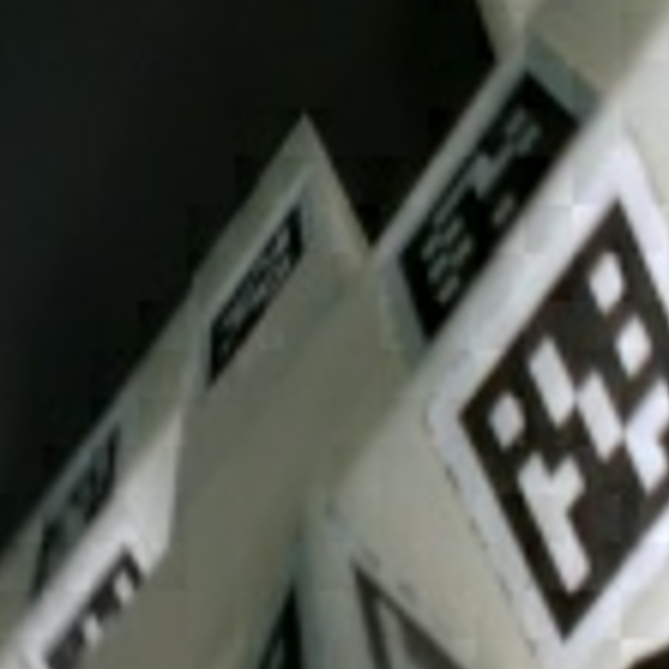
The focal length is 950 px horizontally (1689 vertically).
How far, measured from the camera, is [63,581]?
16.6cm

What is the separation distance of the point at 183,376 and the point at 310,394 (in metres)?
0.06

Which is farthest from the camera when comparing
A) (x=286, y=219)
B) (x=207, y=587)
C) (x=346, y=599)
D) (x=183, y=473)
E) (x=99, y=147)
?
(x=99, y=147)

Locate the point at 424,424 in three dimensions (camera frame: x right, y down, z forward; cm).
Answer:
(0.9, 0.5, 9.5)

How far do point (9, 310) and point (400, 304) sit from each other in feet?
0.36

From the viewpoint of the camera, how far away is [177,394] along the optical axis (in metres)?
0.17

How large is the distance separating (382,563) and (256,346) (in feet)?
0.17

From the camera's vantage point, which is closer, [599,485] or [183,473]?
[599,485]

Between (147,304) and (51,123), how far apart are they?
0.087 ft

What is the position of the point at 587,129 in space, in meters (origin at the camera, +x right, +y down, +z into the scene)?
(0.024, -0.011, 0.093)

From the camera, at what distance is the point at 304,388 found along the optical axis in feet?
0.38

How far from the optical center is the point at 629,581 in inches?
3.91

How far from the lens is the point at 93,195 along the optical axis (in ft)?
0.61

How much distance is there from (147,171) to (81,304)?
2.0cm

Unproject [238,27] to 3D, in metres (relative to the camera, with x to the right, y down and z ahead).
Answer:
(-0.018, -0.033, 0.184)

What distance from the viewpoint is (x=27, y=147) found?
184 mm

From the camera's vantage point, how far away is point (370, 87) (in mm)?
189

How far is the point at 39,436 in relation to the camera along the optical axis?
0.19 metres

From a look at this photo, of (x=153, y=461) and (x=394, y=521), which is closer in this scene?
(x=394, y=521)

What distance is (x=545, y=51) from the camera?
110 mm

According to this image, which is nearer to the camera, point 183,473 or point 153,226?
point 183,473

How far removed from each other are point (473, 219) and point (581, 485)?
2.0 centimetres

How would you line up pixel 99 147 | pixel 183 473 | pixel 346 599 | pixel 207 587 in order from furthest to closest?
1. pixel 99 147
2. pixel 183 473
3. pixel 207 587
4. pixel 346 599
